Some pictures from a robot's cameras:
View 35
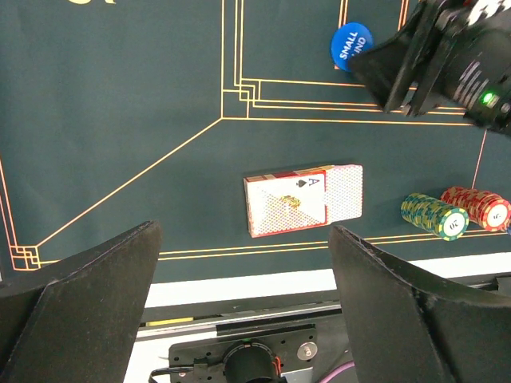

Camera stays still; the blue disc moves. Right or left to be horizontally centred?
Left.
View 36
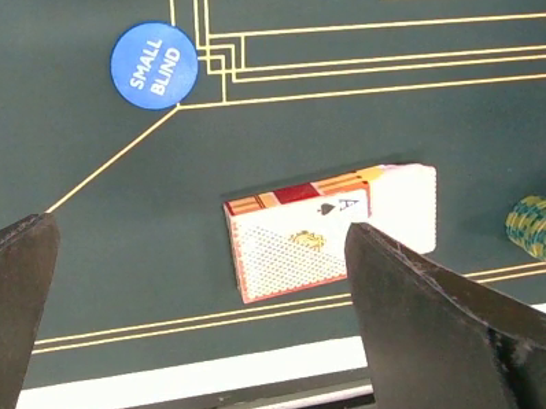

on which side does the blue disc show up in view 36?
Left.
